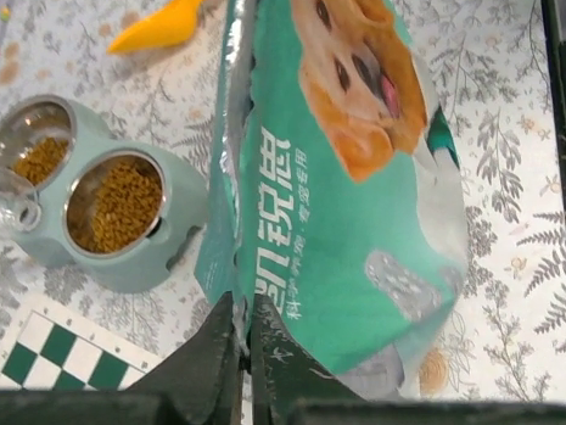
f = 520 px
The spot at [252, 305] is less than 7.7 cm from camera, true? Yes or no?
No
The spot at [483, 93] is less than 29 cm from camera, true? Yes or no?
No
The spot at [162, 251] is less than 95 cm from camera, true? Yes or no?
Yes
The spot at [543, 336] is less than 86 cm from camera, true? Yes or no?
Yes
